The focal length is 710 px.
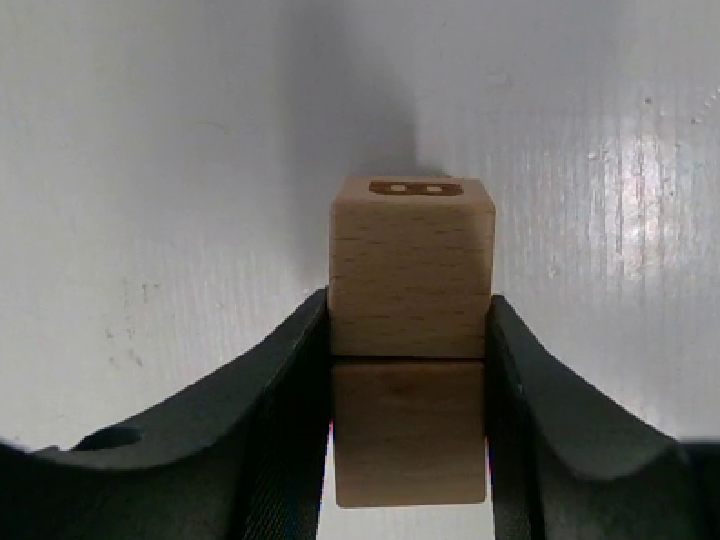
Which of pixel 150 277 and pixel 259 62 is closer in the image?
pixel 259 62

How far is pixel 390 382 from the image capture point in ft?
0.447

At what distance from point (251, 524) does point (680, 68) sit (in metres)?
0.155

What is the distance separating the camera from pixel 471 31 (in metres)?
0.177

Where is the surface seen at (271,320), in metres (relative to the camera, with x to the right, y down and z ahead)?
(-0.024, 0.014, 0.207)

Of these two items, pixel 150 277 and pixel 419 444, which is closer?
pixel 419 444

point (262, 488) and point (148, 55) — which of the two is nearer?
point (262, 488)

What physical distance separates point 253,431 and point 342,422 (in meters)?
0.054

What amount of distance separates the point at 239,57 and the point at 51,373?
0.107 meters

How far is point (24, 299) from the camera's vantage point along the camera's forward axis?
0.691 feet

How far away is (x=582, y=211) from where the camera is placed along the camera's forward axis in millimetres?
190

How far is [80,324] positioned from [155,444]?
0.484 ft

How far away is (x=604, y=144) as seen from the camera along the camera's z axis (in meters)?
0.183

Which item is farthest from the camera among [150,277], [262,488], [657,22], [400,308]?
[150,277]

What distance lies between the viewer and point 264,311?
0.677 ft

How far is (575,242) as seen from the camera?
0.633 feet

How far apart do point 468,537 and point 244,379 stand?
15.2 centimetres

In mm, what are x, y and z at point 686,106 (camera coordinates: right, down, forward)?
(87, -43, 178)

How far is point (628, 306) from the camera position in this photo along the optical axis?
0.197 metres

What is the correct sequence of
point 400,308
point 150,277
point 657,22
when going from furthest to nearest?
point 150,277 > point 657,22 > point 400,308

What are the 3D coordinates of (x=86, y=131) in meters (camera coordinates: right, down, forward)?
(-0.072, -0.037, 0.194)

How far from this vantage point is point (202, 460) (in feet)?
0.230

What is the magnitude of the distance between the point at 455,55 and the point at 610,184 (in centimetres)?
5.5
